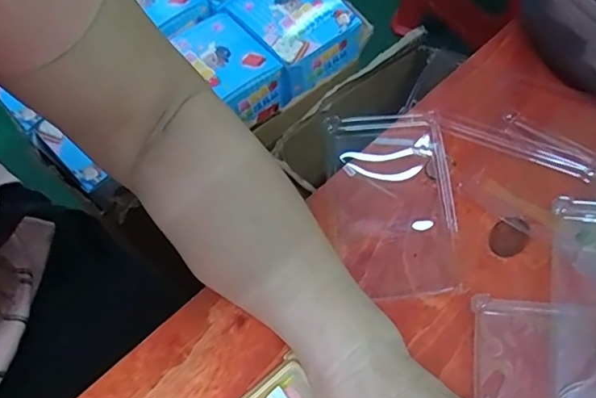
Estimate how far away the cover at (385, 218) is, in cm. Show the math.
Endpoints: (385, 116), (385, 299)
Physical size ≈ 12.2 cm
Size in the image = 299 − 116 = 183 px
Focal length ≈ 490 px
Depth = focal length × physical size / size in the image = 490 × 12.2 / 183 = 32.7 cm
